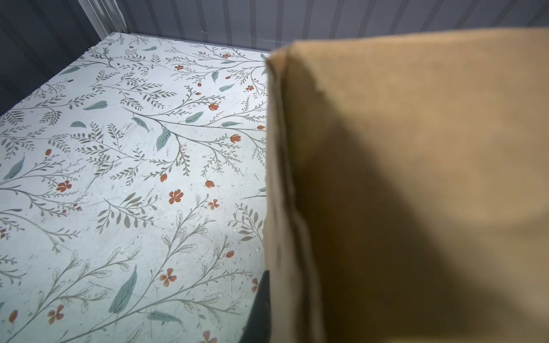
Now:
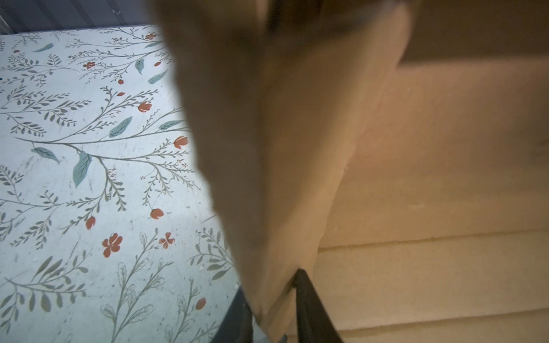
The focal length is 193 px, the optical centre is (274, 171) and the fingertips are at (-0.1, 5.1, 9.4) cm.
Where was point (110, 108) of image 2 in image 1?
[189, 102]
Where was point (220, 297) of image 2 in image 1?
[244, 254]
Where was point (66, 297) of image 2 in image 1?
[140, 222]
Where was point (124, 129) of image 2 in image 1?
[196, 119]
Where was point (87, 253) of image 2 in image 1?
[158, 197]
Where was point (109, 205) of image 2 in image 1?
[178, 169]
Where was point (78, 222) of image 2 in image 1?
[155, 175]
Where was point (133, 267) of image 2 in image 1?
[187, 216]
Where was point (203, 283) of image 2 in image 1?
[234, 241]
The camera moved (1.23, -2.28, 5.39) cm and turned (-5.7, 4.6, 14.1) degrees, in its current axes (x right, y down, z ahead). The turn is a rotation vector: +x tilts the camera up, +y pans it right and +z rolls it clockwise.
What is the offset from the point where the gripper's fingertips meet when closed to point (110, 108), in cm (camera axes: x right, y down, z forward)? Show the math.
Same point in image 1: (189, 102)
Lens distortion: small
With the camera's turn undone = (189, 102) rotated by (5.7, -4.6, -14.1) degrees = (148, 103)
Disparity in x = 148 − 110 = 38 px
Pixels from centre = 148 − 274 = -126 px
Depth = (focal length × move right − pixels from centre × move ahead) / disparity = (193 × 1.23 − (-126) × 5.39) / 38 = (237.39 − (-679.14)) / 38 = 916.53 / 38 = 24.1 cm
Right of the camera ≈ -20.6 cm
Down from the camera ≈ -7.4 cm
From the fingertips = (right, down, depth) − fingertips = (-20.6, -7.4, 24.1) − (-0.1, 5.1, 9.4) = (-20.5, -12.5, 14.7) cm
Between the fingers? no
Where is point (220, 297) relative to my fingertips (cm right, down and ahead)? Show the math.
Same point in image 1: (244, 254)
Lens distortion: small
With the camera's turn undone = (244, 254) rotated by (5.7, -4.6, -14.1) degrees = (248, 240)
Disparity in y = 240 − 297 = -57 px
Pixels from centre = 240 − 171 = 69 px
Depth = (focal length × move down − pixels from centre × move ahead) / disparity = (193 × (-2.28) − 69 × 5.39) / (-57) = (-440.04 − 371.91) / (-57) = -811.95 / (-57) = 14.2 cm
Right of the camera ≈ -4.0 cm
Down from the camera ≈ 8.7 cm
From the fingertips = (right, down, depth) − fingertips = (-4.0, 8.7, 14.2) − (-0.1, 5.1, 9.4) = (-3.9, 3.6, 4.8) cm
Between the fingers? no
